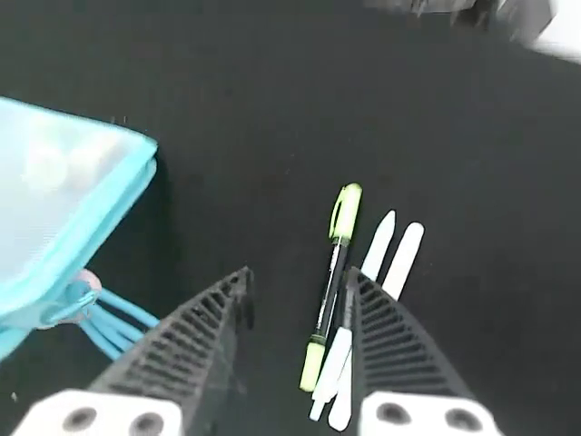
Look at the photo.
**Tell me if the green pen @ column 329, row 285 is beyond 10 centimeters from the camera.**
yes

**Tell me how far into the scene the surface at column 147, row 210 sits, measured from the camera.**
approx. 27.8 centimeters

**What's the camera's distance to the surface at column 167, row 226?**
approx. 27.5 centimeters

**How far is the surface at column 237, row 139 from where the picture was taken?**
approx. 30.5 centimeters

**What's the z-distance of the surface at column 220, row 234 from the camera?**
approx. 27.6 centimeters

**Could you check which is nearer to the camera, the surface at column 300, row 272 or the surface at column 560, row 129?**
the surface at column 300, row 272

